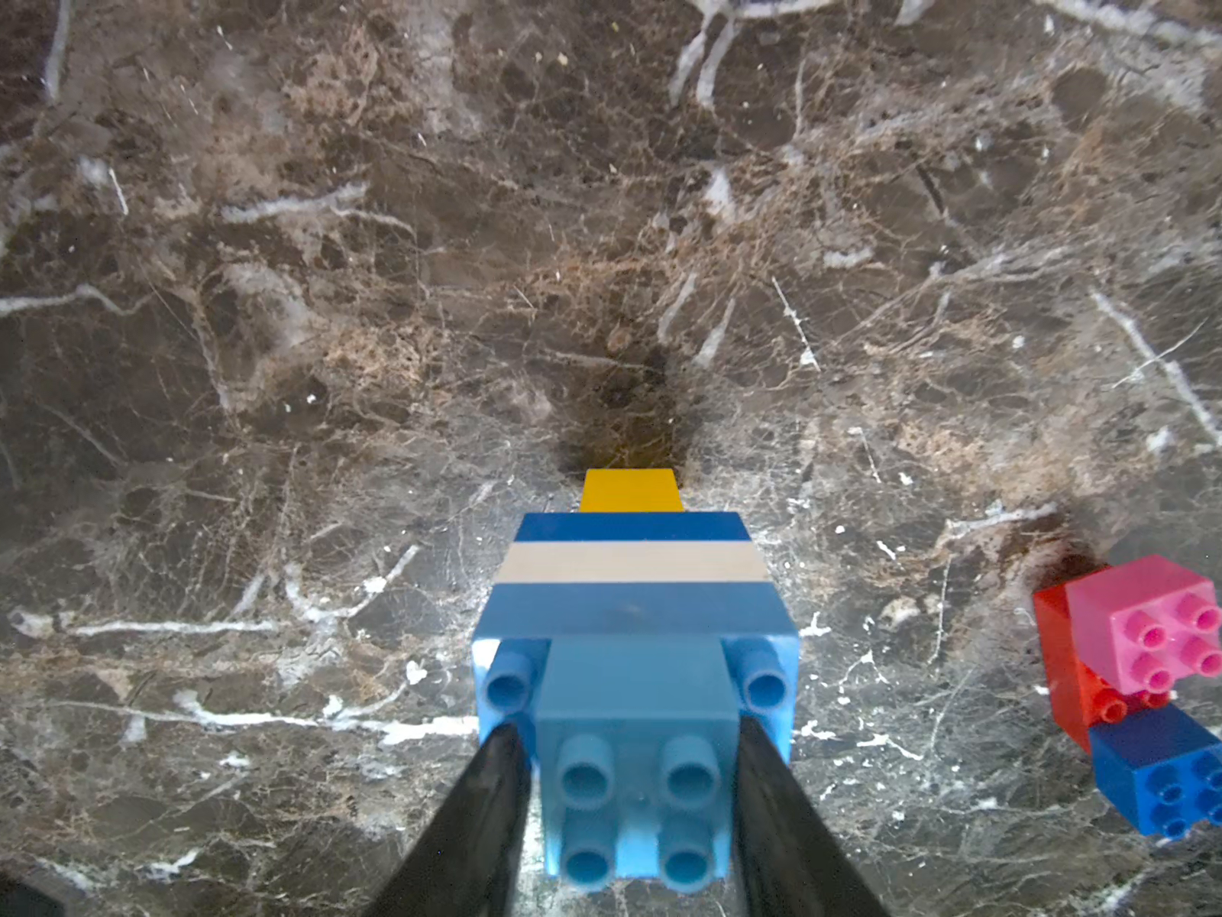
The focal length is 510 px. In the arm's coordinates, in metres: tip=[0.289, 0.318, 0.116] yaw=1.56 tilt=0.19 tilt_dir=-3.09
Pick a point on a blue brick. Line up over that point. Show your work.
Blue brick: at (1158, 759)
Going straight down, the gripper lands at: (627, 749)
Gap right in the picture ≈ 0.190 m
Gap up in the picture ≈ -0.072 m
Picture right, in the arm's axes = (cos(yaw), sin(yaw)) = (cos(1.56), sin(1.56)) = (0.011, 1.000)
Picture up, in the arm's axes = (-sin(yaw), cos(yaw)) = (-1.000, 0.011)
Move = gap right * picture right + gap up * picture up = 0.190 * (0.011, 1.000) + (-0.072) * (-1.000, 0.011) = (0.074, 0.189) m
Goal = tip + move = (0.289, 0.318) + (0.074, 0.189) = (0.363, 0.507) m
Distance to move = sqrt(0.074^2 + 0.189^2) = 0.203 m
Lined up before moving (within 0.02 m)? 0.203 >= 0.02, so no
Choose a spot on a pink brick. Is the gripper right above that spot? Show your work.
Pink brick: at (1143, 609)
Going straight down, the gripper lands at: (627, 749)
Gap right in the picture ≈ 0.166 m
Gap up in the picture ≈ -0.013 m (measured in the arm's xy plane; from this camera angle, the point appears above the landing spot)
Picture right, in the arm's axes = (cos(yaw), sin(yaw)) = (cos(1.56), sin(1.56)) = (0.011, 1.000)
Picture up, in the arm's axes = (-sin(yaw), cos(yaw)) = (-1.000, 0.011)
Move = gap right * picture right + gap up * picture up = 0.166 * (0.011, 1.000) + (-0.013) * (-1.000, 0.011) = (0.015, 0.166) m
Goal = tip + move = (0.289, 0.318) + (0.015, 0.166) = (0.304, 0.484) m
Distance to move = sqrt(0.015^2 + 0.166^2) = 0.167 m
Lined up (within 0.02 m)? 0.167 >= 0.02, so no
